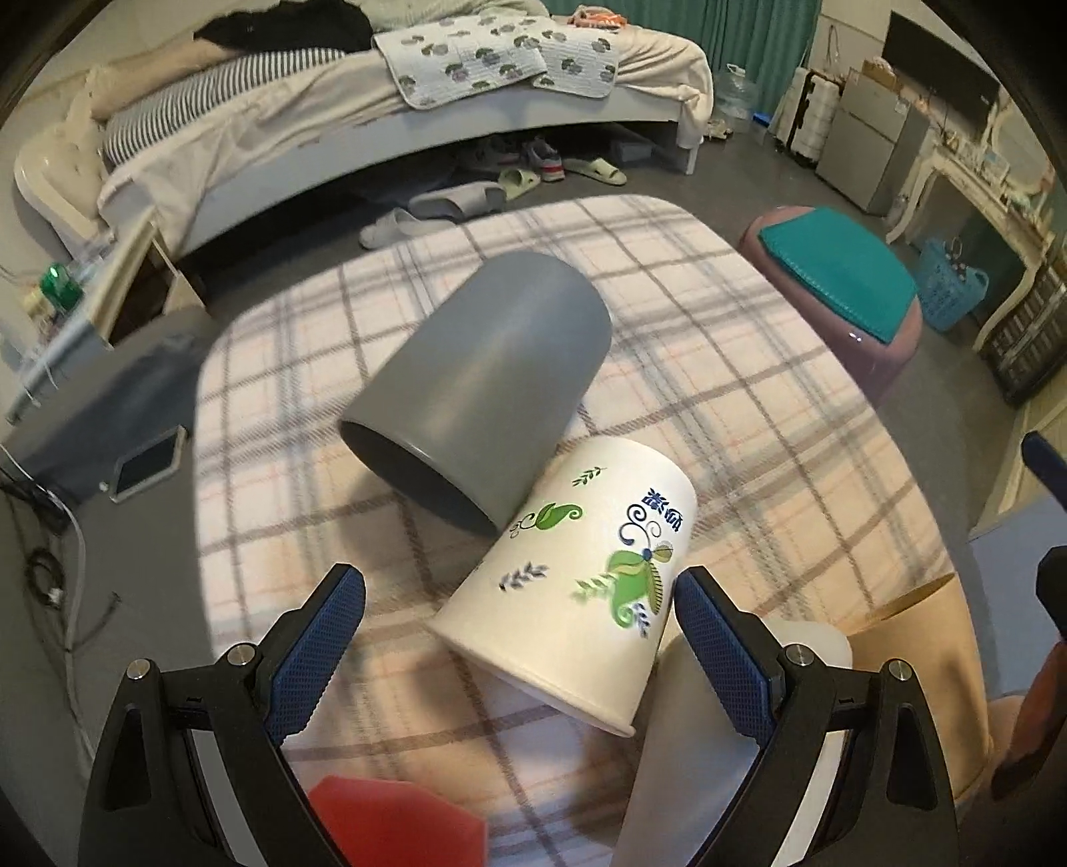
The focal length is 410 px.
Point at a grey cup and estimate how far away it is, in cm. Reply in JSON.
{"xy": [480, 387], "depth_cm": 12.0}
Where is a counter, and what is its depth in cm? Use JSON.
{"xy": [700, 373], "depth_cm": 20.0}
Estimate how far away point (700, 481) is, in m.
0.173
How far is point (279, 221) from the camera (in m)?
1.116
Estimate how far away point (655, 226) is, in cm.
26.2
